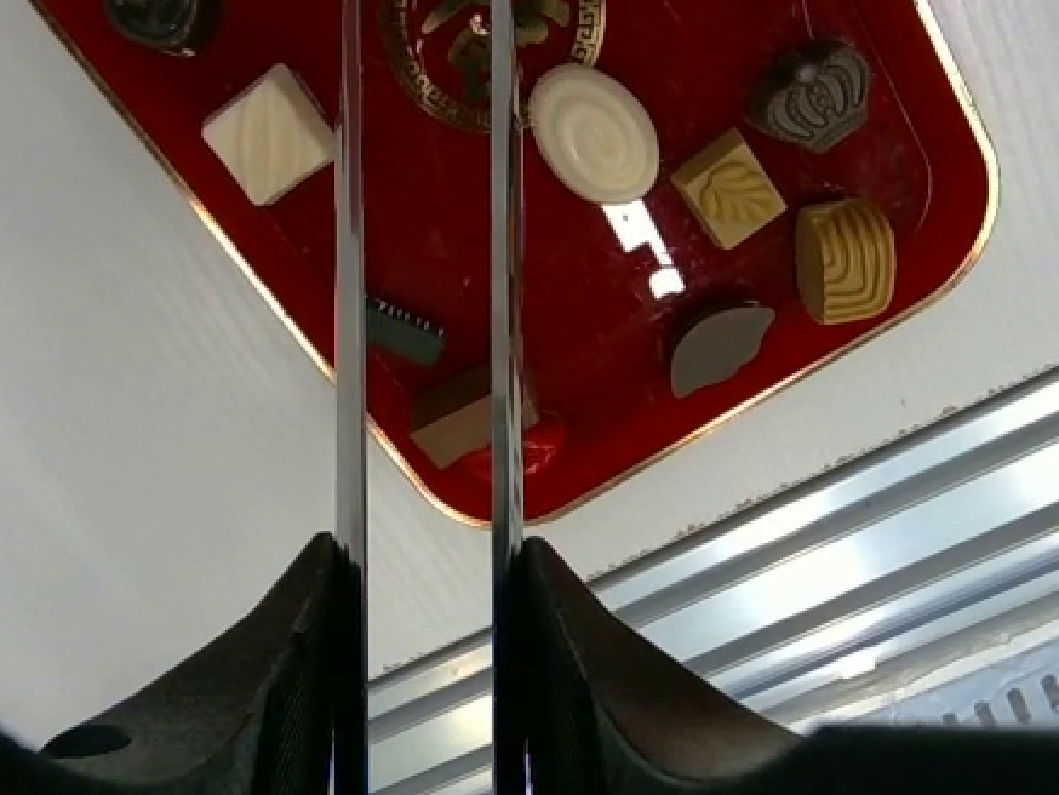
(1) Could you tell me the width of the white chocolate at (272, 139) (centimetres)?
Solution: 2.6 cm
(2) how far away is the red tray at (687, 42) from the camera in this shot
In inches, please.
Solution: 9.1 in
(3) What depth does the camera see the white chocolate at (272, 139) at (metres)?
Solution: 0.232 m
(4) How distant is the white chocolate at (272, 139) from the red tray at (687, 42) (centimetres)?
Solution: 10.4 cm
